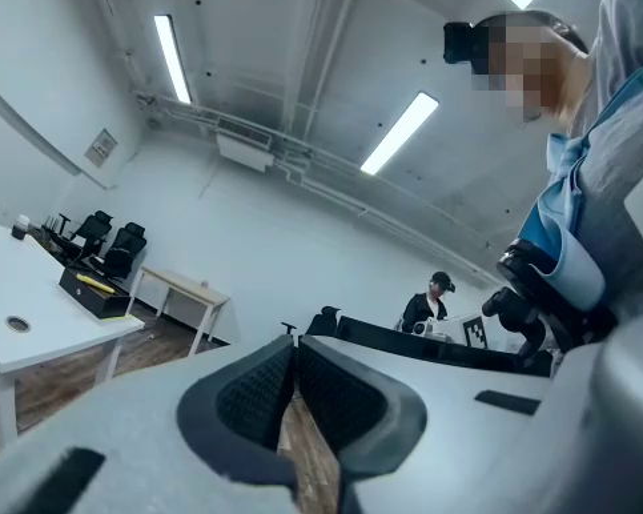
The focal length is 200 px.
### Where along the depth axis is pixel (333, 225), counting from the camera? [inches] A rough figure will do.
141

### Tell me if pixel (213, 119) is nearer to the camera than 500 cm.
Yep

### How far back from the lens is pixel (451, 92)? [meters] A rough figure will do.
1.76

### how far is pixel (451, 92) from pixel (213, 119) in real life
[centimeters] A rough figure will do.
359

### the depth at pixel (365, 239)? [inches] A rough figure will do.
147

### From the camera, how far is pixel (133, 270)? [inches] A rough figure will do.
97

